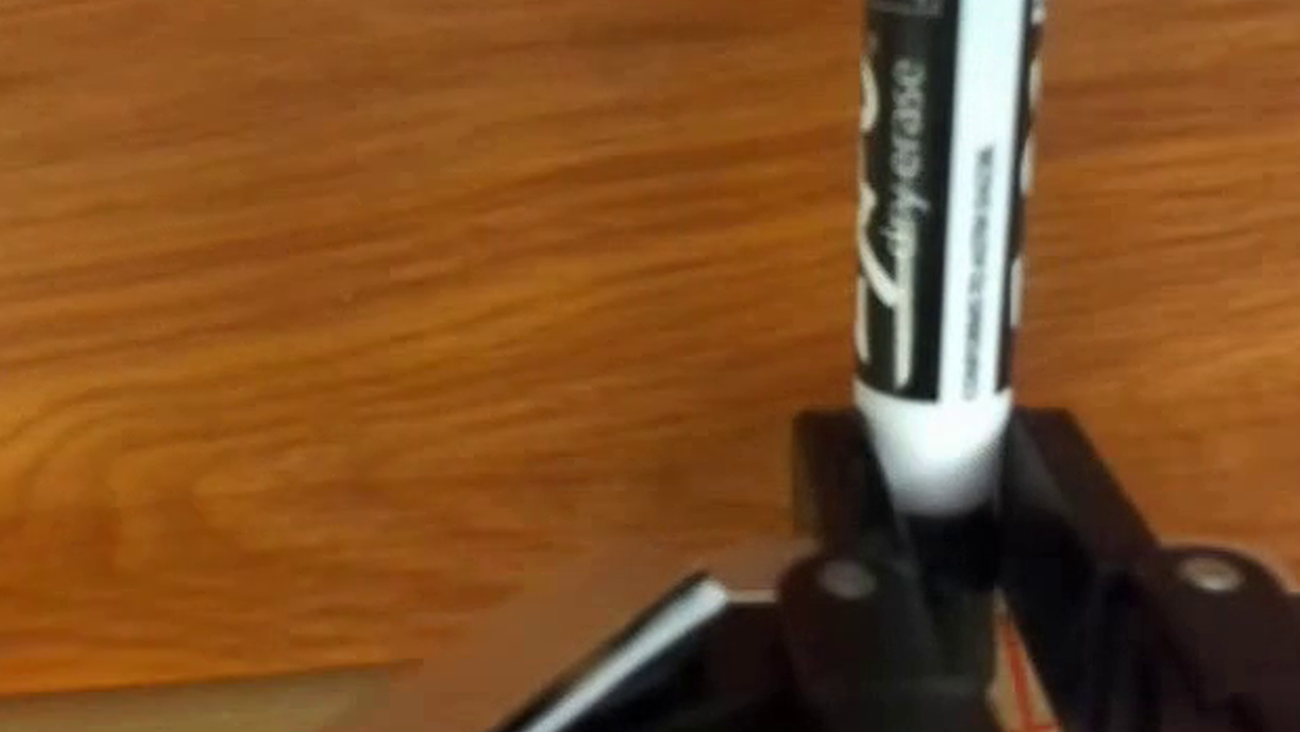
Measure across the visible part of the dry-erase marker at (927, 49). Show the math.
Actual size ≈ 1.5 cm
Endpoints: (868, 48), (1036, 53)
Size in pixels = √((1036 − 868)² + (53 − 48)²) = 168 px
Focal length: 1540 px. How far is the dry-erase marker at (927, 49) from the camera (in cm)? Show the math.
Depth = focal length × actual size ÷ size in pixels = 1540 × 1.5 ÷ 168 = 13.8 cm
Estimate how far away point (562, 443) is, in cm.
25.8
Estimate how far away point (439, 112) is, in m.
0.233
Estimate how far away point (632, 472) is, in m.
0.260
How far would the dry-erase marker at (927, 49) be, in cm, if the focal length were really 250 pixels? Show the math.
Depth = focal length × actual size ÷ size in pixels = 250 × 1.5 ÷ 168 = 2.2 cm
